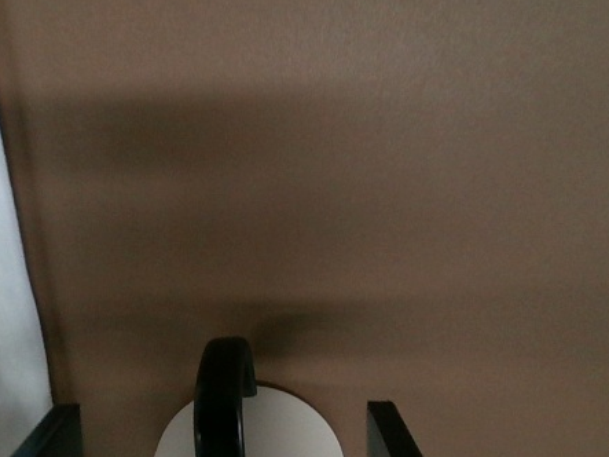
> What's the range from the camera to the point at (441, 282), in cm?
23.2 cm
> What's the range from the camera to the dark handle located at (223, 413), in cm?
17.0 cm
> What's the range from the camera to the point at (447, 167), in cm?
22.0 cm
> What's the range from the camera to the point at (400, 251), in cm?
22.8 cm
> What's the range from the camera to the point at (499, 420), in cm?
24.9 cm
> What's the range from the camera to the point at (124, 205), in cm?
21.8 cm
